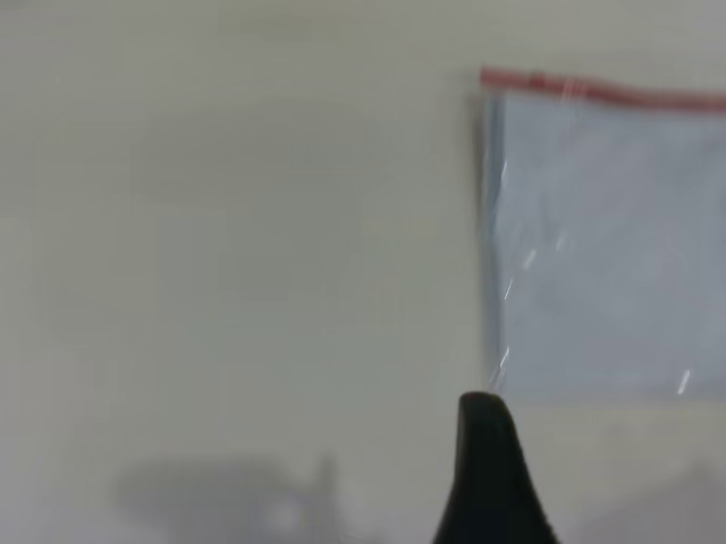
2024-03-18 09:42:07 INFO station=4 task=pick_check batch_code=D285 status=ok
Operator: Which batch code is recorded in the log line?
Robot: The batch code is D285.
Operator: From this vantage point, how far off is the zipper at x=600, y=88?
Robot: 54 cm
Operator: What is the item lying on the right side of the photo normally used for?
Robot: It is normally used for holding and storing small items.
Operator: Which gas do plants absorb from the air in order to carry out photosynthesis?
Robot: Plants absorb carbon dioxide for photosynthesis.
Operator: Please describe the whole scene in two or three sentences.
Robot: A blurry view shows a pale, slightly reflective surface that is mostly empty on the left. On the right lies a clear, shiny plastic bag with a red strip along its top, partly cut off by the edge of the photo. A dark, tapered gripper finger rises from the bottom edge, and soft grey shadows or reflections appear along the lower part of the surface.
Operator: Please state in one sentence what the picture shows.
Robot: The picture shows a clear plastic bag with a red strip along its top edge, lying on a pale surface near a dark gripper finger.
